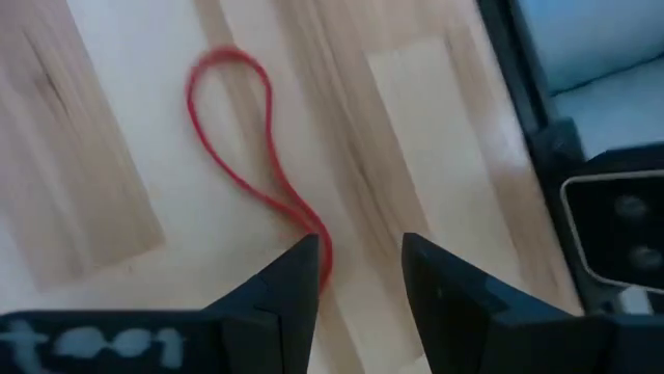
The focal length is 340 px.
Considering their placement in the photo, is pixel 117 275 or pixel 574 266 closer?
pixel 117 275

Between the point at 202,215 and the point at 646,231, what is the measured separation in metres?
0.145

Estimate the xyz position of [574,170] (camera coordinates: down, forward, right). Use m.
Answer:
(-0.007, 0.128, 0.092)

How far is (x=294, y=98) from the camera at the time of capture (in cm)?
12.0

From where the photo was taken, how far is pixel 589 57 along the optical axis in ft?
0.476

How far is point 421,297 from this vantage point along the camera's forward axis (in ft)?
0.295

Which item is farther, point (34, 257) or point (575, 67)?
point (575, 67)

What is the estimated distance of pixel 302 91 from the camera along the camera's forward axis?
121 mm

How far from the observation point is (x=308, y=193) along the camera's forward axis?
0.120 m

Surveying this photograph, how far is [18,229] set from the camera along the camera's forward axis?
99 mm

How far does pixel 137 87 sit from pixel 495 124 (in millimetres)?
134

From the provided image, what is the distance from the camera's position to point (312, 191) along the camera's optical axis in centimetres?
12.0

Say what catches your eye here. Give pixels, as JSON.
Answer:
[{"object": "red band", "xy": [254, 156]}]

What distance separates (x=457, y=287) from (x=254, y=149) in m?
0.078

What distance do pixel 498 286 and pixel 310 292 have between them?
0.042 m

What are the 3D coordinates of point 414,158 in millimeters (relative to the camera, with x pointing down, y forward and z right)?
(-12, 130, 31)

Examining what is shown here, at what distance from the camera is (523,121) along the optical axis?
14.1 cm

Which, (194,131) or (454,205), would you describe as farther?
(454,205)
